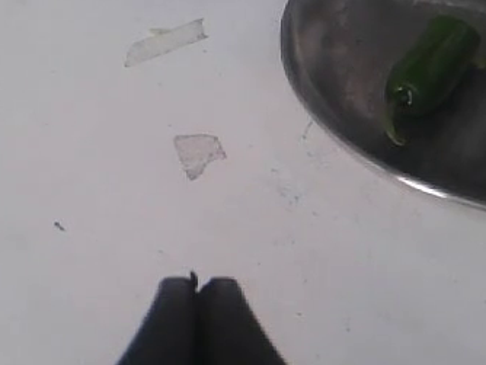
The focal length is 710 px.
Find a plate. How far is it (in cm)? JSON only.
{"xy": [307, 101], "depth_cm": 32.8}
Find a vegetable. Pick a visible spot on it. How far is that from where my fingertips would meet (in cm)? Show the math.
Where the fingertips would meet: pixel (197, 330), depth ~ 12.0 cm
Vegetable: pixel (431, 67), depth ~ 30.6 cm
Forward = object depth - fingertip depth = 30.6 - 12.0 = 18.6 cm
Right of the fingertips ~ 10.2 cm
Down from the fingertips ~ -6.2 cm
Straight-line distance = sqrt(forward**2 + right**2 + down**2) = sqrt(18.6**2 + 10.2**2 + (-6.2)**2) = 22.1 cm
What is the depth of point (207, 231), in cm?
29.2
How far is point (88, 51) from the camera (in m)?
0.41
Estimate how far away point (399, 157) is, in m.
0.30
